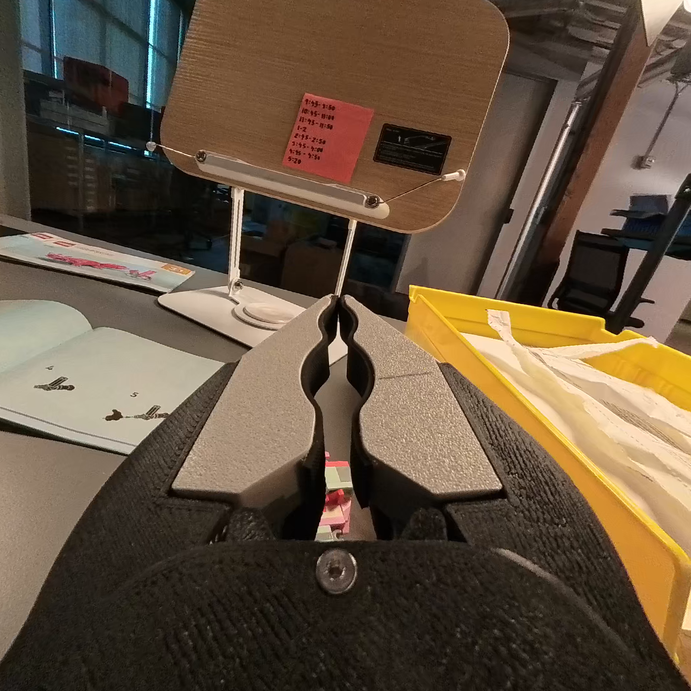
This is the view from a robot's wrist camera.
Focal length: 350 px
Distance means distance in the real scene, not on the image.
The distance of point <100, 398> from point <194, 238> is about four hundred sixteen centimetres.
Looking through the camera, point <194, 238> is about three hundred eighty-six centimetres away.
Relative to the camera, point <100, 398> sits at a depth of twenty-three centimetres.
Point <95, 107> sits three hundred thirteen centimetres from the camera.
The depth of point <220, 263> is three hundred thirty centimetres.
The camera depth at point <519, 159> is three hundred fifty-three centimetres.
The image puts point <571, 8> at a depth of two hundred fifty-two centimetres.
